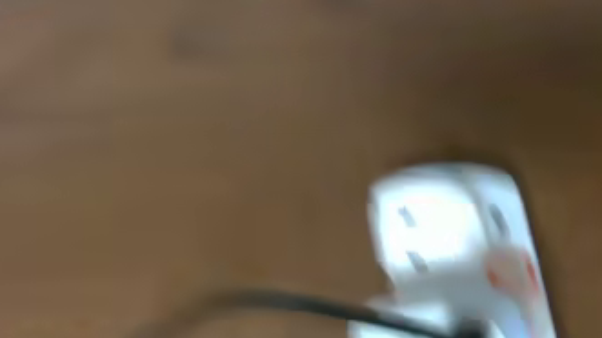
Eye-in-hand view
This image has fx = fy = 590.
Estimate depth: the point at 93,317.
Approximately 327 millimeters.
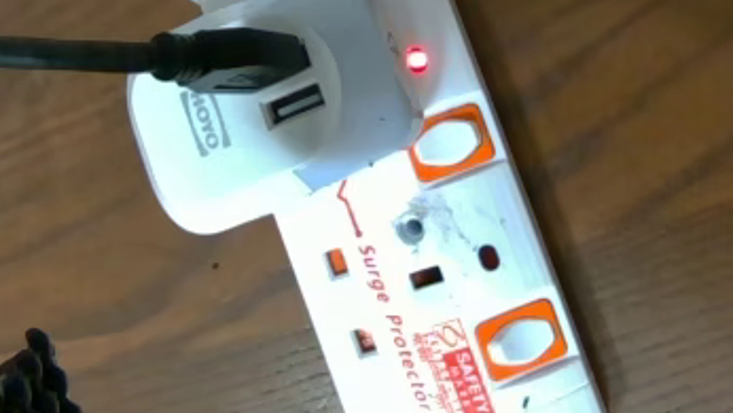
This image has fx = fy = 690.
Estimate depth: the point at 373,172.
Approximately 183 millimeters.
